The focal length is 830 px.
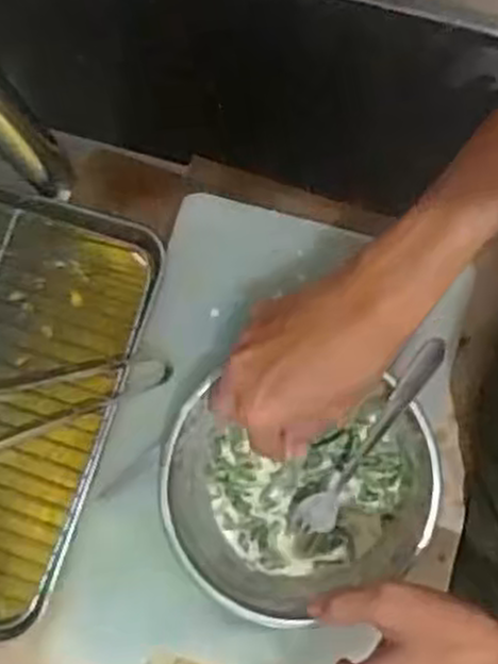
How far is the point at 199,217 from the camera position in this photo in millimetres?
624

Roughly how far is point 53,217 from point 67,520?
0.22 meters

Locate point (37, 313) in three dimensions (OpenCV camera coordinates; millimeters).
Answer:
(-156, -15, 643)

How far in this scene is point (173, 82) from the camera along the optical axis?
0.81 m

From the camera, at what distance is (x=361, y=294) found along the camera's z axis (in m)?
0.45

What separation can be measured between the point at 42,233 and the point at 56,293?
4.8 centimetres

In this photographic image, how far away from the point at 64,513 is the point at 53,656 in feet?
0.31

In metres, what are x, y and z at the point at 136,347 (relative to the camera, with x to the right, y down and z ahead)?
(-0.079, 0.010, 0.609)

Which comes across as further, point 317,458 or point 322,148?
point 322,148

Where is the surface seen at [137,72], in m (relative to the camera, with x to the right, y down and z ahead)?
(-0.106, -0.249, 0.806)

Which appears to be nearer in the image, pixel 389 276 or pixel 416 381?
pixel 389 276

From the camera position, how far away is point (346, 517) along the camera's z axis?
579 millimetres

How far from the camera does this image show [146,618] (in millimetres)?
592

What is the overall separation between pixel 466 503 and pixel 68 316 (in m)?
0.32

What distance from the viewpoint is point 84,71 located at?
80.7cm

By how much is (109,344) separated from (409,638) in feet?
1.04

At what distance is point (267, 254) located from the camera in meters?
0.62

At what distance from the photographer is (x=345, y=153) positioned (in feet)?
2.79

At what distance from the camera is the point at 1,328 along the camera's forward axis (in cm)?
64.3

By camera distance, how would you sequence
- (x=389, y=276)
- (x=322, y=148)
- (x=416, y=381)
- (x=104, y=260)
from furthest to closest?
(x=322, y=148)
(x=104, y=260)
(x=416, y=381)
(x=389, y=276)

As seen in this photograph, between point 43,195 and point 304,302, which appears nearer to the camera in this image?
point 304,302

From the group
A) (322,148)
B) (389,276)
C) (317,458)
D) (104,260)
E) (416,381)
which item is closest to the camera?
(389,276)

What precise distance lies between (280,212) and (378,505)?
230 millimetres
